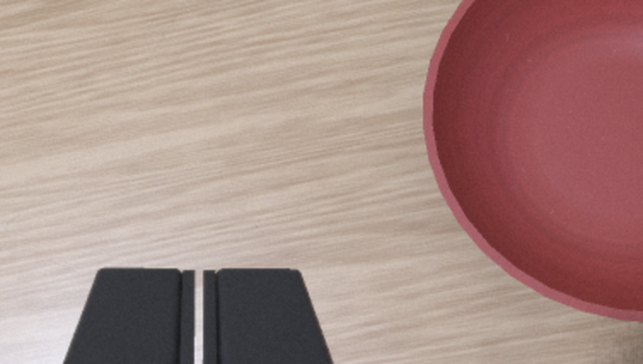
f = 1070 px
> Please tell me the depth of the bowl at column 642, row 123 as seen from the camera.
14.3 inches.
> From the viewpoint of this shot, is the point at column 307, row 168 under 6 inches away? Write 1 for yes and 0 for no.
0
> Tell me the distance from the viewpoint to the point at column 225, row 257.
14.5 inches.
> Is the point at column 544, row 70 less than 34 inches from the camera? Write 1 for yes and 0 for no.
1
